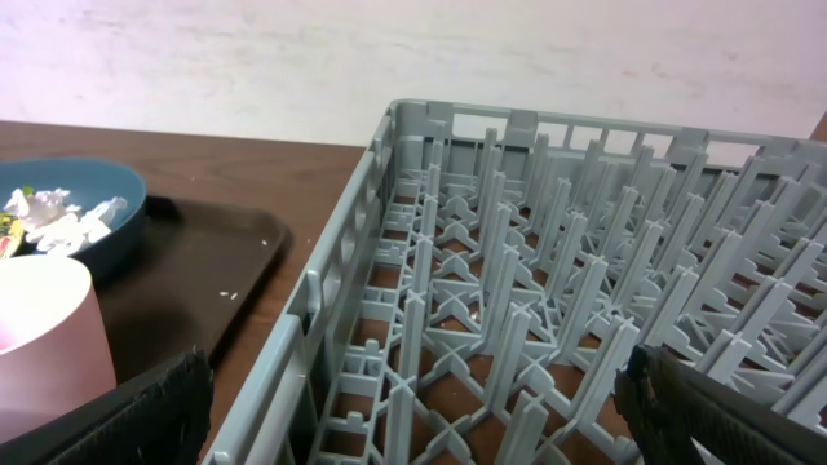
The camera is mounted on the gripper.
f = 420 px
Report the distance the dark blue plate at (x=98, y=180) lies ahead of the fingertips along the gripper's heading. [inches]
That'd be 12.1 inches.
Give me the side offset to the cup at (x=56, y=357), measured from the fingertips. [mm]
About 166 millimeters to the left.
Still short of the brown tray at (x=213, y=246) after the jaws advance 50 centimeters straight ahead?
No
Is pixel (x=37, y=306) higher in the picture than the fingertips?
Yes.
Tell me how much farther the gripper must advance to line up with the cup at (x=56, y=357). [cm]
Approx. 7.9 centimeters.
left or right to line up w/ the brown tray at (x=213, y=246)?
Left, that's it.
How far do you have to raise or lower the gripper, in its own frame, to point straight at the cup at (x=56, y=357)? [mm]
The up/down offset of the cup at (x=56, y=357) from the tool axis, in the gripper's own frame, is 64 millimeters down.
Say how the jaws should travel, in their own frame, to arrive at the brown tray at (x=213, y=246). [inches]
In the end effector's own frame, reaching the brown tray at (x=213, y=246) takes a move of 7.2 inches to the left, 4.0 inches down and 10.7 inches forward.
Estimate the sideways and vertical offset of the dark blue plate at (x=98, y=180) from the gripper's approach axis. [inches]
Move the gripper 11.8 inches to the left and 2.0 inches down.
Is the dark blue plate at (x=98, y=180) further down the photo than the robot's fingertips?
No.
